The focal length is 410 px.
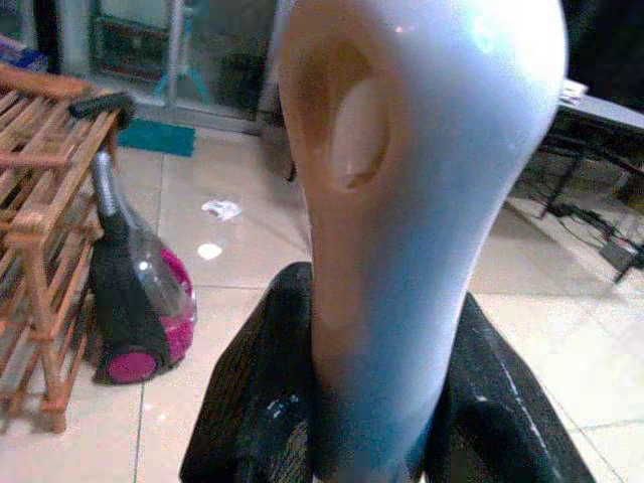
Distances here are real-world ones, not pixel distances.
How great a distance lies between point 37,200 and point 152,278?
0.268 metres

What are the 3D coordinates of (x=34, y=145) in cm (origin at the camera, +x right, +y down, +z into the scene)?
(-46.9, -15.5, 66.6)

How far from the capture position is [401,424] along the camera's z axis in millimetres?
61

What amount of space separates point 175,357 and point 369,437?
88.1 cm

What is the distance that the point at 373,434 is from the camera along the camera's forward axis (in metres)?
0.061

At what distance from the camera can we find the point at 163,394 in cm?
84.1

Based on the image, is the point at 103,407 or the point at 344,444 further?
the point at 103,407

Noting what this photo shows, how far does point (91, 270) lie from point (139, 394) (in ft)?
0.903

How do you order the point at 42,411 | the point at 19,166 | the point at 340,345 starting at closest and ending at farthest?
the point at 340,345 → the point at 19,166 → the point at 42,411

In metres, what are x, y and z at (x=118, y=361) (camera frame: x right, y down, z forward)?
(-0.392, 0.232, 0.784)

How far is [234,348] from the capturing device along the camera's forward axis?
7.6cm

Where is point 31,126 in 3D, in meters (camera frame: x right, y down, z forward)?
(-0.512, -0.202, 0.720)

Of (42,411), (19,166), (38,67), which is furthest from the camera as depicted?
(38,67)

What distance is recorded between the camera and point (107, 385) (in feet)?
2.693

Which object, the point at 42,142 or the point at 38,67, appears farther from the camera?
the point at 38,67

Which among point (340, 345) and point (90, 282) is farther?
point (90, 282)

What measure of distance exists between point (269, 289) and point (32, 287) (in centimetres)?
60.4

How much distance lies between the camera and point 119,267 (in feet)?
2.457

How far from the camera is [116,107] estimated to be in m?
0.886

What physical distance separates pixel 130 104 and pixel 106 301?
0.476 meters

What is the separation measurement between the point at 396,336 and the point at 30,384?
949 millimetres

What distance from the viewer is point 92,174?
0.733 meters

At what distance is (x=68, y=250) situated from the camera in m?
0.760
